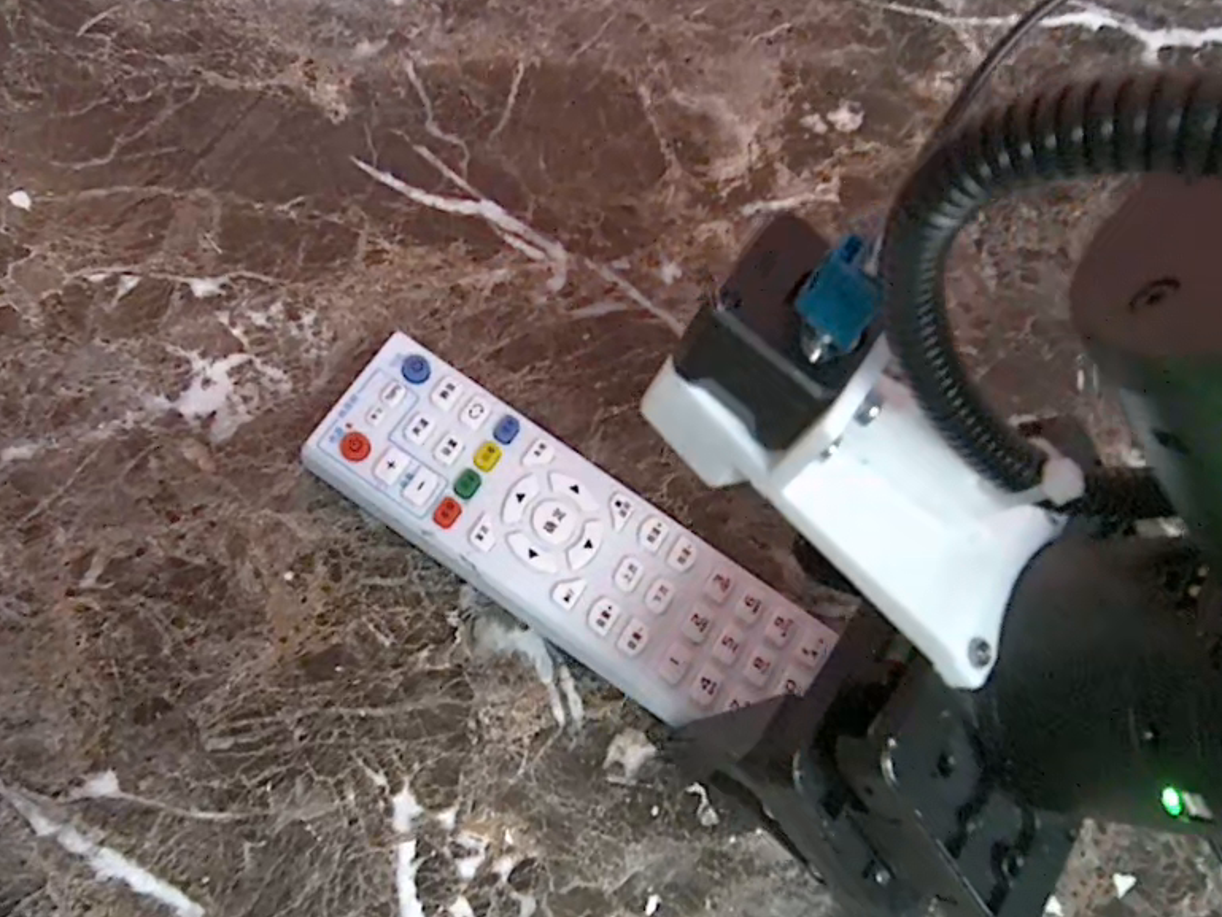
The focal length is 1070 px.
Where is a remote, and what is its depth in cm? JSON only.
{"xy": [431, 450], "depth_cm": 30.9}
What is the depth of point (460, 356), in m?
0.347
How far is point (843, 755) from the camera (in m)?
0.224
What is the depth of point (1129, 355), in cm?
14.4
